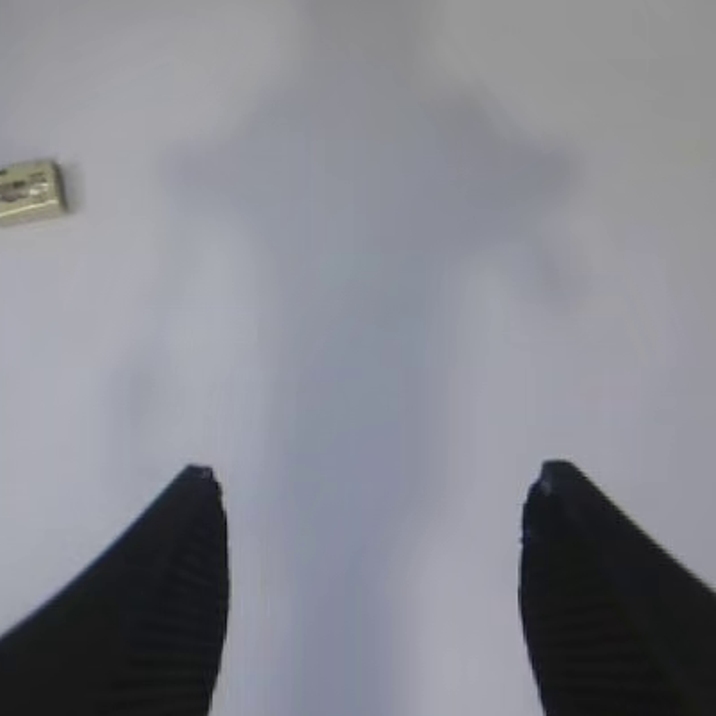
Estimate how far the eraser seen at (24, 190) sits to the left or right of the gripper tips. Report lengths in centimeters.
13.9 to the left

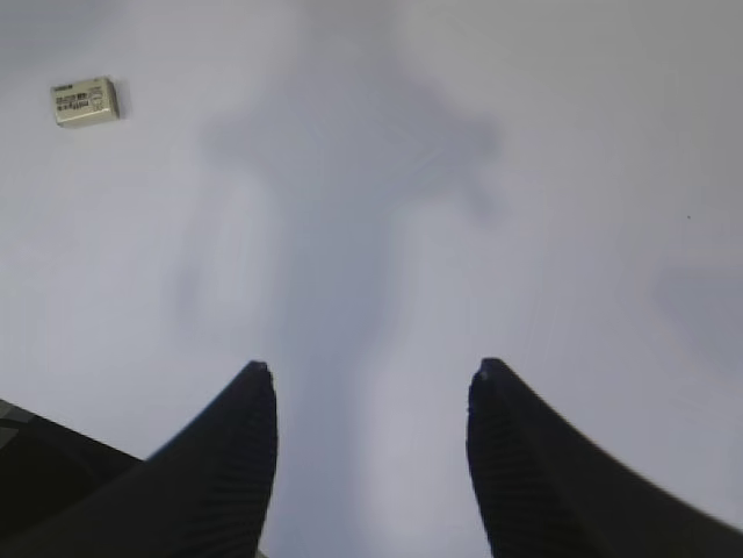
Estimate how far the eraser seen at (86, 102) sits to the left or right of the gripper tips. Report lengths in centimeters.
15.6 to the left

